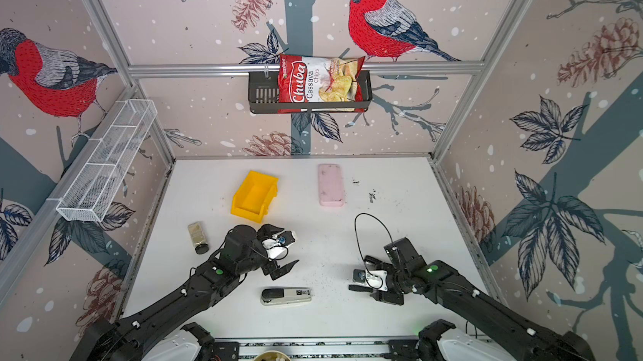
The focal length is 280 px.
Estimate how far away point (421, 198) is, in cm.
109.1
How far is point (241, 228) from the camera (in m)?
0.656
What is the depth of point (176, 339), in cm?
60.4
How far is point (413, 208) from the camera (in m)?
1.061
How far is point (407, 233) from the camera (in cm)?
99.2
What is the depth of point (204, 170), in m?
1.211
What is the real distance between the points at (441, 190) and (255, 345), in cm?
89.5
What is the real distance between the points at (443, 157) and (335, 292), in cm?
80.0
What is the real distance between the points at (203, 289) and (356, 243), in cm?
41.4
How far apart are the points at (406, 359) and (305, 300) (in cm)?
30.2
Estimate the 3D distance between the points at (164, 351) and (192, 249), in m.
0.407
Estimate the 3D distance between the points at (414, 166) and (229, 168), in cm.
81.6
